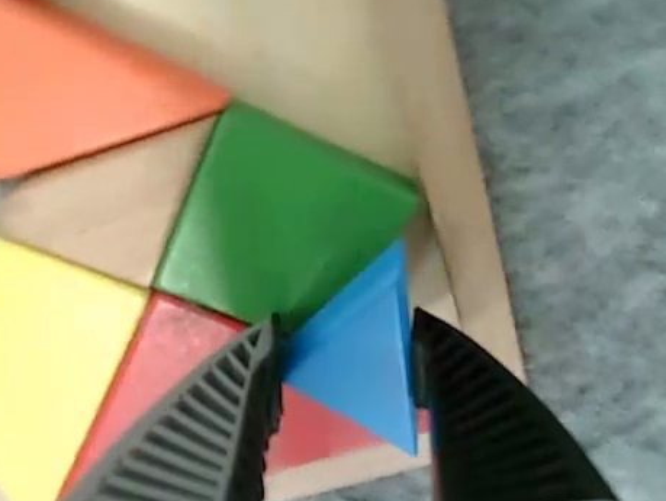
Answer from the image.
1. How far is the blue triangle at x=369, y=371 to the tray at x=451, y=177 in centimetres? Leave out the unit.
3.7
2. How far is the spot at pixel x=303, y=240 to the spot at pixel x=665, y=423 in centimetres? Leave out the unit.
9.8
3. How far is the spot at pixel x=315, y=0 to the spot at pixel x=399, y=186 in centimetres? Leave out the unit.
3.3
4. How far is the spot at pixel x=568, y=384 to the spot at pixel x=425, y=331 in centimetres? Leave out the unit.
4.9
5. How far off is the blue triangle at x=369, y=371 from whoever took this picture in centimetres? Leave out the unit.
10.9
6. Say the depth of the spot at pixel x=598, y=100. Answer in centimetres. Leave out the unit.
11.2
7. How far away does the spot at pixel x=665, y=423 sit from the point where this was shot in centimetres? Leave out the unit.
14.8
